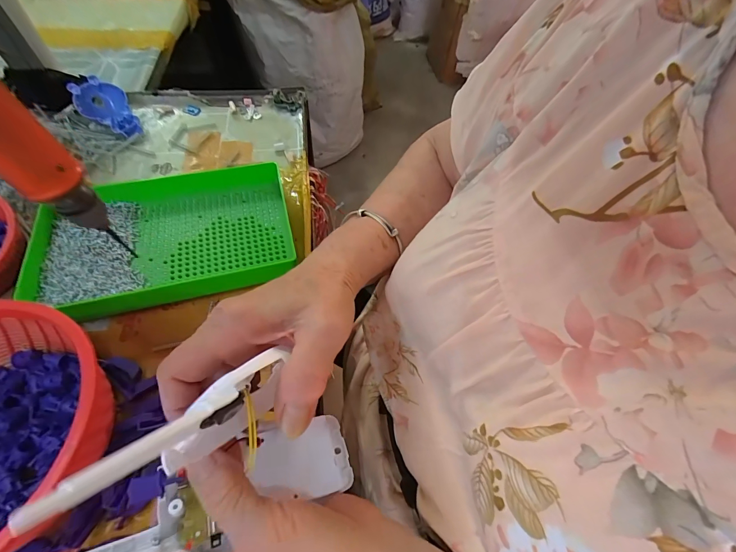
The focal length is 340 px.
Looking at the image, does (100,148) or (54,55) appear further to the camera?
(54,55)

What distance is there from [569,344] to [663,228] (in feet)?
0.196

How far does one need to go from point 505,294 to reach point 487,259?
21mm

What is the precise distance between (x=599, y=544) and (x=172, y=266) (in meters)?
0.380

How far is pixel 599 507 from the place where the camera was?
5.17 inches

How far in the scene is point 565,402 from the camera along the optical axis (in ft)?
0.490

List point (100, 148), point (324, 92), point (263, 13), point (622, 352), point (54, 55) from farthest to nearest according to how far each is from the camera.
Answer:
point (324, 92), point (263, 13), point (54, 55), point (100, 148), point (622, 352)

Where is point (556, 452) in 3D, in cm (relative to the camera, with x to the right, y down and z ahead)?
(8.0, 7.5, 14.6)

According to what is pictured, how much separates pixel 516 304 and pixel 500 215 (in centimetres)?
4.9

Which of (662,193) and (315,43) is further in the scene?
(315,43)

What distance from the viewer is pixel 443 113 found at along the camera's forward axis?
1833 mm

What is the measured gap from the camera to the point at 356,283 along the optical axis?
0.786ft

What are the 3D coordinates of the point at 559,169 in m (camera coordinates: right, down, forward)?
(0.094, -0.052, 0.167)

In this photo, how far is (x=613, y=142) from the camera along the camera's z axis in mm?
151

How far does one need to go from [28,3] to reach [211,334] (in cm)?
102.9

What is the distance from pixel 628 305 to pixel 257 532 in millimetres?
192

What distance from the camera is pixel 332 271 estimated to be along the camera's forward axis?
0.754 feet

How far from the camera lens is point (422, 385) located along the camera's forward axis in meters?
0.249

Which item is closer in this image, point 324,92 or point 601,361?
point 601,361

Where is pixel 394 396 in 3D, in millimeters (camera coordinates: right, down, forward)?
(20, 93, 264)

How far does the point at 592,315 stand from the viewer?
0.152 m

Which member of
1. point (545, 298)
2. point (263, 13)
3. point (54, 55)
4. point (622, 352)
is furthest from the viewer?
point (263, 13)

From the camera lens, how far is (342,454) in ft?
0.773
